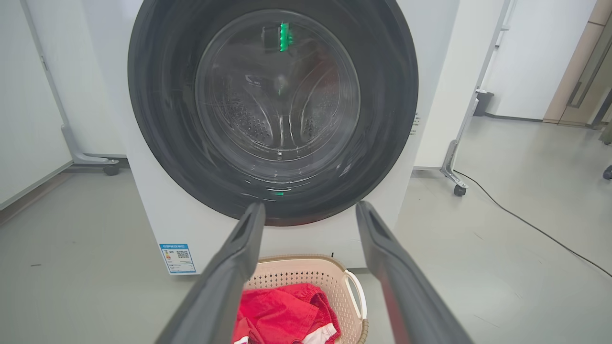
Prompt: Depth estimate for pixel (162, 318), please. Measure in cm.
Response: 46.6 cm.

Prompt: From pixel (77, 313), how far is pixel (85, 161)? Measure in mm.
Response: 731 mm.

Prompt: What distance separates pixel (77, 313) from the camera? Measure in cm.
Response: 43.3 cm.

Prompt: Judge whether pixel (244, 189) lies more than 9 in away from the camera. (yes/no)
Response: Yes.

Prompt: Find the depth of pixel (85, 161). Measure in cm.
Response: 90.5 cm.

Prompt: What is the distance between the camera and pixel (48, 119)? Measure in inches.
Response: 30.5 in.

